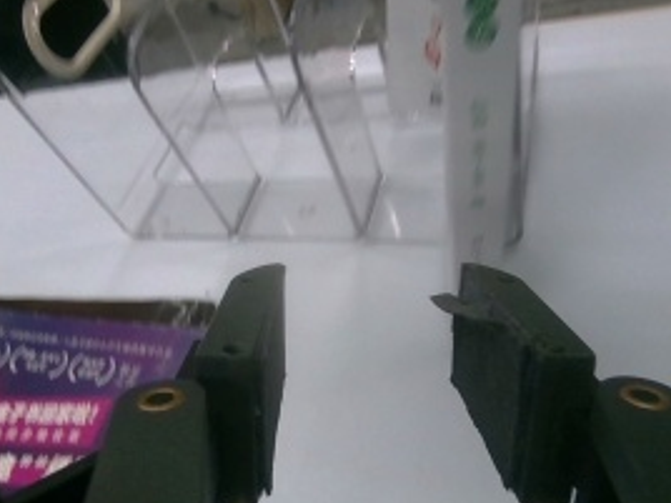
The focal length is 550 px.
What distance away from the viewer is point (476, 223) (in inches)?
7.11

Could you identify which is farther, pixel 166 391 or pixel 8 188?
pixel 8 188

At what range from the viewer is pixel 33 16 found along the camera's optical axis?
279 mm

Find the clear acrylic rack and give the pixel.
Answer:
(231, 131)

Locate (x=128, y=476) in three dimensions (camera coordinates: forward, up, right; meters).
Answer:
(0.055, -0.023, -0.021)

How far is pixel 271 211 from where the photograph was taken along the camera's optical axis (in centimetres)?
32.0

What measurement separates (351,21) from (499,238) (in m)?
0.143

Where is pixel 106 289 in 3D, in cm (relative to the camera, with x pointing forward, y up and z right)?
(32.3, -2.3, -13.8)

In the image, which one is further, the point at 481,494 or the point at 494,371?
the point at 481,494

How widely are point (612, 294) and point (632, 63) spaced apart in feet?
0.521

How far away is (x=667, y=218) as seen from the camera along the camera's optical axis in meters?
0.247

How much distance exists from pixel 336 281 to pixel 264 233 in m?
0.059

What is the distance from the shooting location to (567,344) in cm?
7.1

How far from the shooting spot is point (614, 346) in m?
0.217

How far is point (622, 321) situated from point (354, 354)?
113 mm

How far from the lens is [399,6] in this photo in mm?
297

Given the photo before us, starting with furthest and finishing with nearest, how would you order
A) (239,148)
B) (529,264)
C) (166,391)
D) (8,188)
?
(8,188)
(239,148)
(529,264)
(166,391)

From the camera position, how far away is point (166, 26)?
10.27 inches

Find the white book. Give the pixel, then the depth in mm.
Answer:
(486, 121), 149 mm
